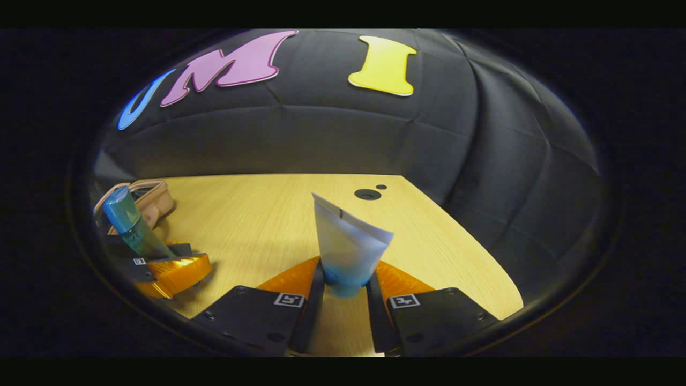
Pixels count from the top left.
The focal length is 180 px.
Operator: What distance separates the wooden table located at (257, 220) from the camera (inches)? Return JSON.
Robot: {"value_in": 10.1}
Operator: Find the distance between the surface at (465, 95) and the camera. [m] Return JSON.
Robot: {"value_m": 0.336}
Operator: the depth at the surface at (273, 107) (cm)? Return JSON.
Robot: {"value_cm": 30.6}
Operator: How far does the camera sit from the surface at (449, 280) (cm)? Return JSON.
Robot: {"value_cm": 16.2}
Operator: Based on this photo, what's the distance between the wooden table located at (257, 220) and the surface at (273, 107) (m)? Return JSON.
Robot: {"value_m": 0.273}
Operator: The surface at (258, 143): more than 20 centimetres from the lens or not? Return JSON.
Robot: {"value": true}
